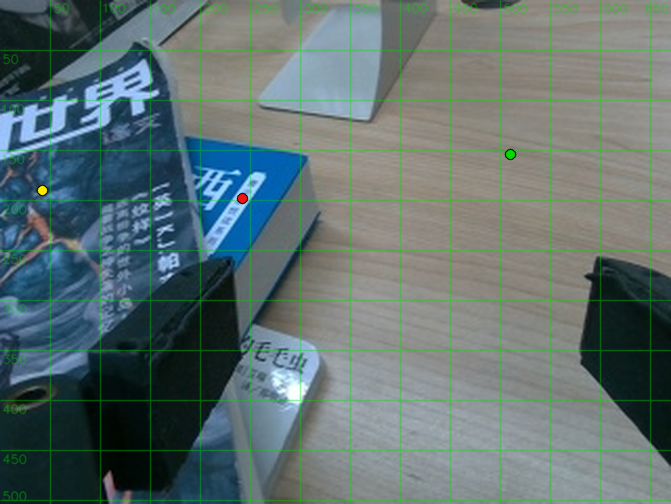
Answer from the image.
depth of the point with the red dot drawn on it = 19.0 cm
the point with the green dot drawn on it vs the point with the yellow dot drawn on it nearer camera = the point with the yellow dot drawn on it
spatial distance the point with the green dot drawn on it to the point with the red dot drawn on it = 14.2 cm
